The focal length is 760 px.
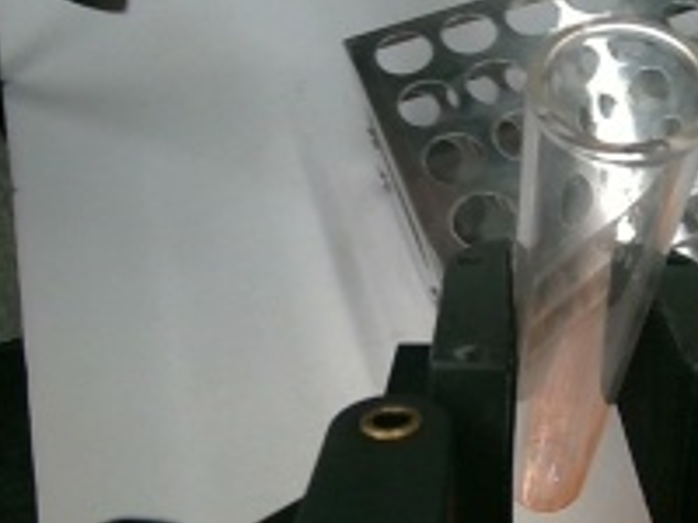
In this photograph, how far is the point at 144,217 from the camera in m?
0.334

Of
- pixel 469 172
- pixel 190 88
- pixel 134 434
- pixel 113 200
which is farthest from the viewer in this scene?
pixel 190 88

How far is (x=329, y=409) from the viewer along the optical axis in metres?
0.278

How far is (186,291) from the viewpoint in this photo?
0.314m

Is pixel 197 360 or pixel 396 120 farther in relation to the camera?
pixel 197 360

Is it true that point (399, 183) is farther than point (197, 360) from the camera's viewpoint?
No

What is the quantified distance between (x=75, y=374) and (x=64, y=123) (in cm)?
12.4

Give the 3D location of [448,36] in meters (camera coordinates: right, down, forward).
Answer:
(0.036, -0.080, 0.267)

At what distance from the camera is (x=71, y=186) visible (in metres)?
0.349

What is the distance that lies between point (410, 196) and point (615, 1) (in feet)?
0.344

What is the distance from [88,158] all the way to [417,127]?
17.7cm

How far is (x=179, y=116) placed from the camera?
0.357 m

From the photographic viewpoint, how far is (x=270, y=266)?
0.312 meters

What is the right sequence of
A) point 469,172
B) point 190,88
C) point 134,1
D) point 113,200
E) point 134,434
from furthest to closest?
point 134,1, point 190,88, point 113,200, point 134,434, point 469,172

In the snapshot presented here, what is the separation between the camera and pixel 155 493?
0.909 ft

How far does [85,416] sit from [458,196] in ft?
0.537

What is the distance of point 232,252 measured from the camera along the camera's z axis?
1.043 ft

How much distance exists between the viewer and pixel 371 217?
1.028 feet

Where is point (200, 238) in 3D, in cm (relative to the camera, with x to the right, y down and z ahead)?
(-5.8, -0.9, 32.4)

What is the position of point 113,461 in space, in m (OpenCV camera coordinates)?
(-0.080, 0.070, 0.286)

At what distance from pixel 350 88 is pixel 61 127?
131 mm

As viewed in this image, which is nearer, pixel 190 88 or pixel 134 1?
pixel 190 88

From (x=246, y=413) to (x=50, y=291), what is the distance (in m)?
0.100
